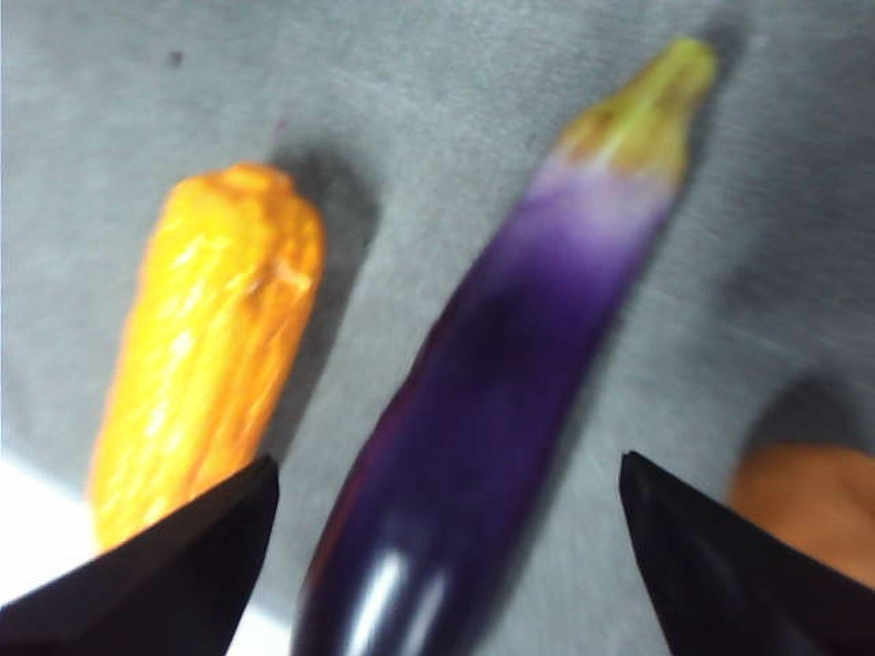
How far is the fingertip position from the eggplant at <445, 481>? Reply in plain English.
My estimate: 2.9 cm.

